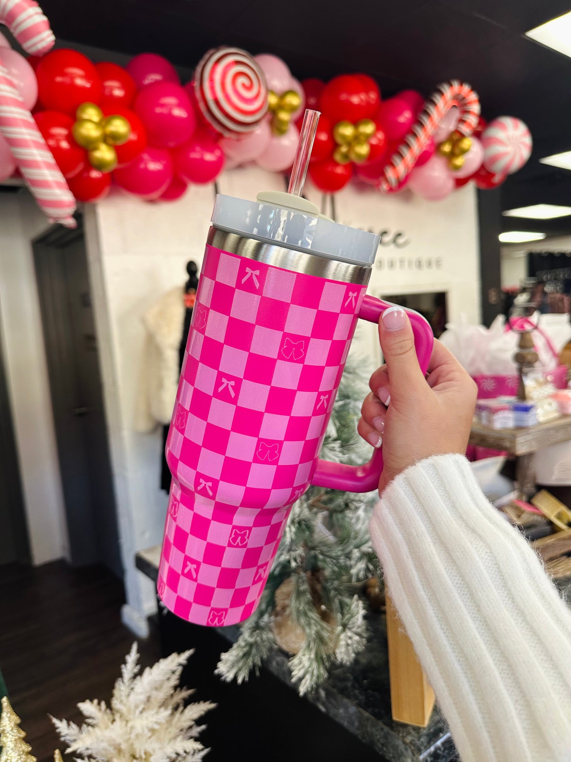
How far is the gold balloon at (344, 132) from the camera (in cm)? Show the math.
Edge pixels: (342, 120), (342, 145)
True span ≈ 11.3 cm
Span in the image = 145 − 120 = 25 px
Focal length ≈ 500 px
Depth = focal length × true span / span in the image = 500 × 11.3 / 25 = 226.0 cm
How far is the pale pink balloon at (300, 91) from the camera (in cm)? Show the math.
Edge pixels: (292, 76), (295, 121)
True span ≈ 20.1 cm
Span in the image = √((295 − 292)² + (121 − 76)²) = 45 px
Depth = focal length × true span / span in the image = 500 × 20.1 / 45 = 223.3 cm
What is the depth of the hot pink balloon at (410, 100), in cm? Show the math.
Edge pixels: (400, 91), (420, 112)
True span ≈ 14.7 cm
Span in the image = √((420 − 400)² + (112 − 91)²) = 29 px
Depth = focal length × true span / span in the image = 500 × 14.7 / 29 = 253.4 cm
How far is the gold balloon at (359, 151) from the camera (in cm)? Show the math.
Edge pixels: (348, 151), (370, 151)
True span ≈ 10.2 cm
Span in the image = 370 − 348 = 22 px
Depth = focal length × true span / span in the image = 500 × 10.2 / 22 = 231.8 cm
